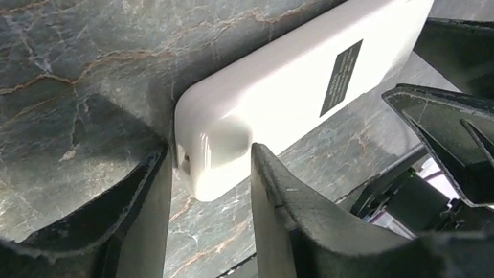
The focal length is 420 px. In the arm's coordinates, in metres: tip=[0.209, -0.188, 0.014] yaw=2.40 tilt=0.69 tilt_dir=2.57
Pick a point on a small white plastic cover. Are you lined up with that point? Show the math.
Small white plastic cover: pixel (274, 94)
Where the gripper would land if lowered vertically: (209, 151)
Error right in the image ~ 0.023 m
Error up in the image ~ 0.020 m
Image right, in the arm's axes = (cos(yaw), sin(yaw)) = (cos(2.40), sin(2.40)) = (-0.737, 0.675)
Image up, in the arm's axes = (-sin(yaw), cos(yaw)) = (-0.675, -0.737)
Move = error right * image right + error up * image up = 0.023 * (-0.737, 0.675) + 0.020 * (-0.675, -0.737) = (-0.030, 0.001) m
Target = tip + move = (0.209, -0.188) + (-0.030, 0.001) = (0.179, -0.187) m
Length of the move = sqrt((-0.030)**2 + 0.001**2) = 0.030 m
Lined up (within 0.02 m)? 0.030 >= 0.02, so no
